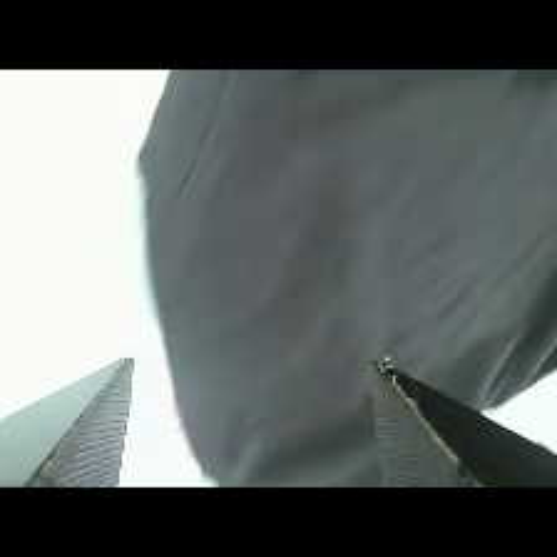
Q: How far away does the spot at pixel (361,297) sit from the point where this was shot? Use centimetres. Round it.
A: 34
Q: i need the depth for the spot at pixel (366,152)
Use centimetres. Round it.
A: 31
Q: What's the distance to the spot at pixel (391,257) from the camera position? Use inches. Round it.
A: 13
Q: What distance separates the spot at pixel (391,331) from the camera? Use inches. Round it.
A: 14
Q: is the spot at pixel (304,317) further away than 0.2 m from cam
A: yep
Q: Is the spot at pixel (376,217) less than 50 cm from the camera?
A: yep
